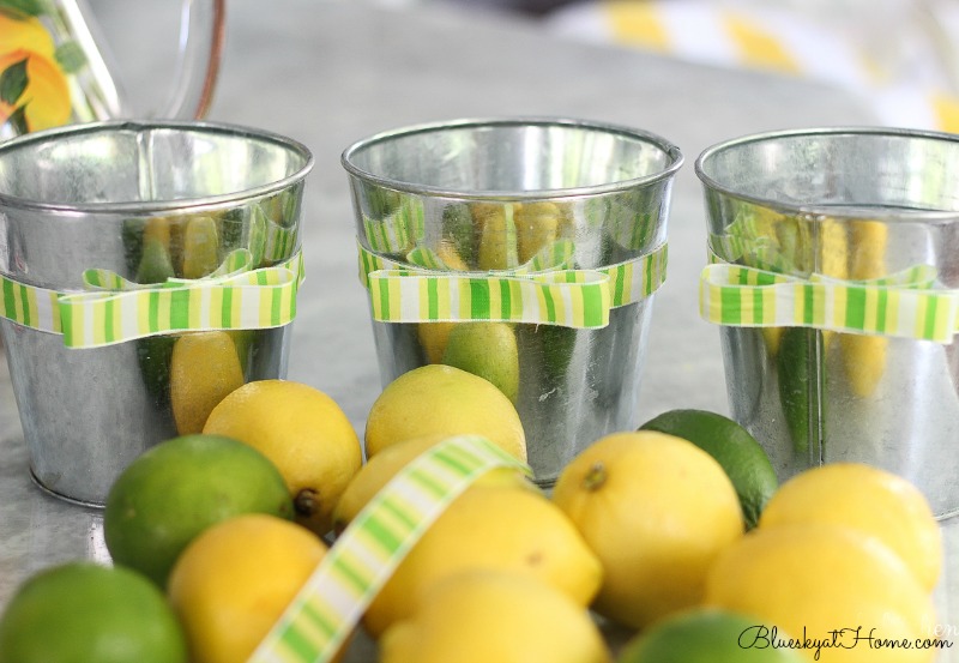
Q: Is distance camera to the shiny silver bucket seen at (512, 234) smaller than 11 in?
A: no
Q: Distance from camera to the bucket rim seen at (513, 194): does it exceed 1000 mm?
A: no
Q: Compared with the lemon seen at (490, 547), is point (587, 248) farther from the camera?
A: yes
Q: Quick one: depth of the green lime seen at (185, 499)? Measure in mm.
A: The depth is 599 mm.
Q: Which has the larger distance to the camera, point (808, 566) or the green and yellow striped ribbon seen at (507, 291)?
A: I'd go with the green and yellow striped ribbon seen at (507, 291).
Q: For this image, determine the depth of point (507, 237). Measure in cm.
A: 68 cm.
